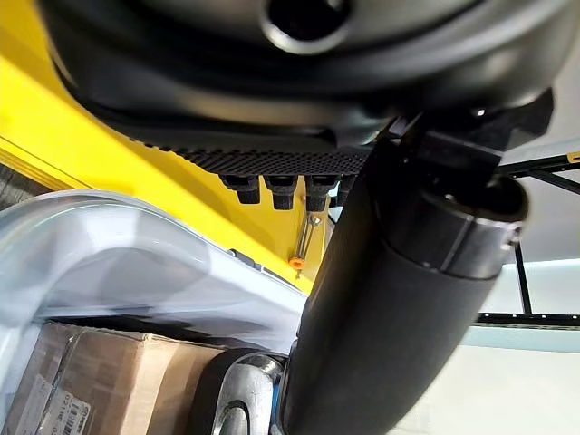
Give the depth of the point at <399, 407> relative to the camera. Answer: Approximately 7.6 centimetres
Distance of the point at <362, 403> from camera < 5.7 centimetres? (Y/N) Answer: N
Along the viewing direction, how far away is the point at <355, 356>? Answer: Approximately 7.0 centimetres
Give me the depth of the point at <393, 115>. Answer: Approximately 5.3 centimetres
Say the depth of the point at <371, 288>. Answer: Approximately 6.2 centimetres
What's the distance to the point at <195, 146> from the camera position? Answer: Approximately 6.6 centimetres
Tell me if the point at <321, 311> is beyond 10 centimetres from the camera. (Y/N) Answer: N
